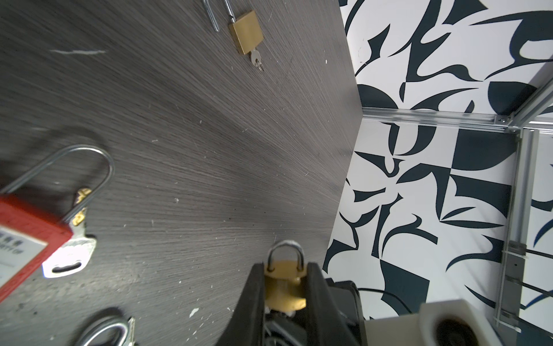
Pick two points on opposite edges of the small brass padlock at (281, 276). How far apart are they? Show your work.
True size ≈ 1.7 cm
Endpoints: (265, 276), (305, 276)
Size in the image = 305 - 265 = 40 px
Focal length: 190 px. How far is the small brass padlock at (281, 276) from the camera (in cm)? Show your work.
Depth = focal length × true size / size in the image = 190 × 1.7 / 40 = 8.1 cm
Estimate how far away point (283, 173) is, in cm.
32.6
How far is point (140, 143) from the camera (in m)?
0.145
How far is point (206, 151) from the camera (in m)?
0.193
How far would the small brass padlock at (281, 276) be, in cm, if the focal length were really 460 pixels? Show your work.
Depth = focal length × true size / size in the image = 460 × 1.7 / 40 = 19.6 cm
